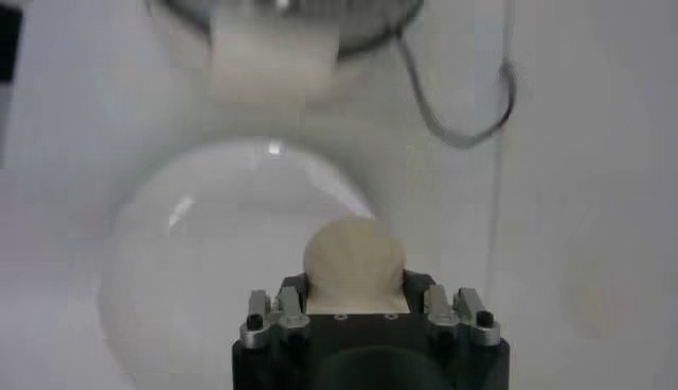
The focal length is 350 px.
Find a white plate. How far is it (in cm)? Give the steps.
Position in the image: (192, 254)
Opposite edges: (124, 365), (297, 149)
Span in the image = sqrt((297 - 124)**2 + (365 - 149)**2) = 277 px
Actual span ~ 29.4 cm
Depth = focal length * actual span / span in the image = 350 * 29.4 / 277 = 37.1 cm
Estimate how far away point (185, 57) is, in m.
0.397
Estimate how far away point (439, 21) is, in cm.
49.7
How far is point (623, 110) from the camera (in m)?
0.598
